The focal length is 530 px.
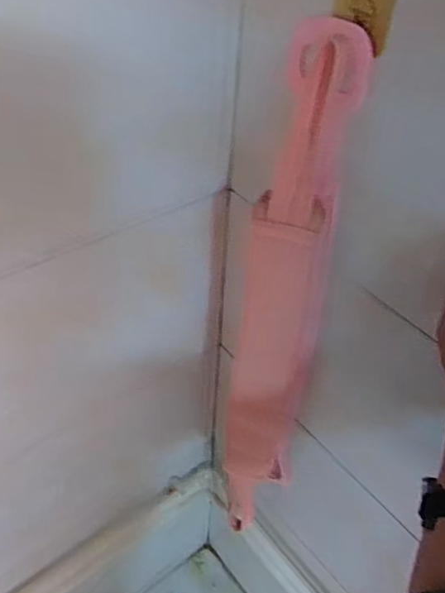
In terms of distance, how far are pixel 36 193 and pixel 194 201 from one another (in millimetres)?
198

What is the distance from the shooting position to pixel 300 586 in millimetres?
931

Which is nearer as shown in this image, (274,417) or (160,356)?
(274,417)

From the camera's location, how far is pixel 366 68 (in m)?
0.448

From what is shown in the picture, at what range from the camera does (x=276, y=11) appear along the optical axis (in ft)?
1.764

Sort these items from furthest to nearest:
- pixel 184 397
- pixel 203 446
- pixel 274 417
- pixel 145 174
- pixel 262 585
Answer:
1. pixel 262 585
2. pixel 203 446
3. pixel 184 397
4. pixel 274 417
5. pixel 145 174

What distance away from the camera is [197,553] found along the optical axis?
1391 mm

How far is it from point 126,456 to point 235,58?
0.690m

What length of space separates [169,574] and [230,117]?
46.60 inches

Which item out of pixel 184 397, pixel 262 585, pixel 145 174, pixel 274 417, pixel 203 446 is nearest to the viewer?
pixel 145 174

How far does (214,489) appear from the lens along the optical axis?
1.061 metres

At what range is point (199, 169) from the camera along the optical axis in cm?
64.9

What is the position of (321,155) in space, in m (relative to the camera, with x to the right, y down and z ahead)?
(0.091, -0.130, 0.496)

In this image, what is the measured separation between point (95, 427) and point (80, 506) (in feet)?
0.542

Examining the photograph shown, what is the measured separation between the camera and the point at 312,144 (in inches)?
19.18

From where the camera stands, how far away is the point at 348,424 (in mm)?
675

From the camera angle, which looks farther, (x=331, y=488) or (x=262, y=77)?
(x=331, y=488)

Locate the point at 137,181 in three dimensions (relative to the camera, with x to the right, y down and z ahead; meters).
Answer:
(-0.096, -0.130, 0.611)

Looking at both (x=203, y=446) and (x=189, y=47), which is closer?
(x=189, y=47)

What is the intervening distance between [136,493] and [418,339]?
0.707 metres

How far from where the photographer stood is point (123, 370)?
0.858m

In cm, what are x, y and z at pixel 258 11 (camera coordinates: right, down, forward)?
(3.6, -28.3, 53.9)

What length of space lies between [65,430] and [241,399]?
32.3cm
